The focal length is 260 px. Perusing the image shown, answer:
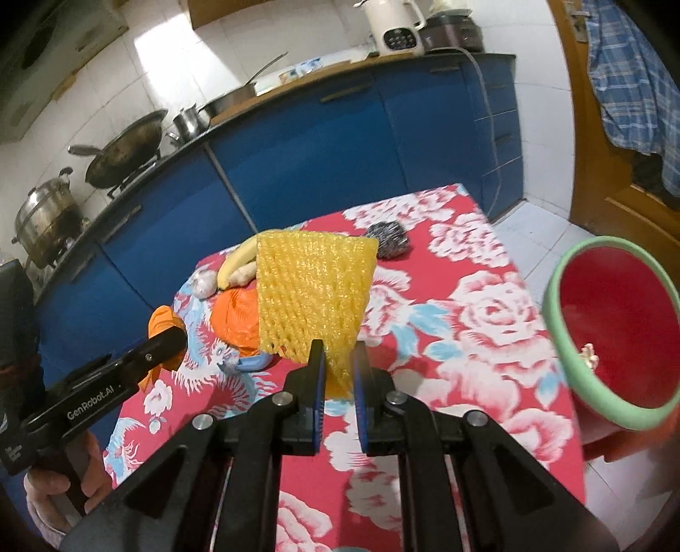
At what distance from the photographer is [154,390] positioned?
28.4 centimetres

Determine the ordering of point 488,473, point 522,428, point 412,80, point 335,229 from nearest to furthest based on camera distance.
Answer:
point 488,473 → point 522,428 → point 335,229 → point 412,80

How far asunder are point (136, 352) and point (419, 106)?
85.1cm

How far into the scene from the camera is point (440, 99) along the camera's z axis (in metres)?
0.64

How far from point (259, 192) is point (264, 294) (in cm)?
52.5

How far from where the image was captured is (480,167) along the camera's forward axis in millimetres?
850

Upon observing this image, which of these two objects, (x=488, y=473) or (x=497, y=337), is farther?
(x=497, y=337)

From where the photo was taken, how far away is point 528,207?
3.431 ft

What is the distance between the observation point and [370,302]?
0.27 m

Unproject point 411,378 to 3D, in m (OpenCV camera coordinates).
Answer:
(0.059, 0.078, 0.194)

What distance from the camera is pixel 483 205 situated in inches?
37.92

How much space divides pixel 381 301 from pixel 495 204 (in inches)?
41.81

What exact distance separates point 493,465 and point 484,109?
110.1 centimetres

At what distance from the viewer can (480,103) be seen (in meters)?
0.70

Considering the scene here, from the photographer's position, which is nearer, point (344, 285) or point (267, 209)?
point (344, 285)

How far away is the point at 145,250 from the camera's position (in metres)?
0.53

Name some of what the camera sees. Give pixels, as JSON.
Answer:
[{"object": "yellow foam fruit net", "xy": [313, 293]}]

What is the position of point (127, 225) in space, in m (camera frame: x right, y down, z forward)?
(-0.519, -0.138, 0.477)
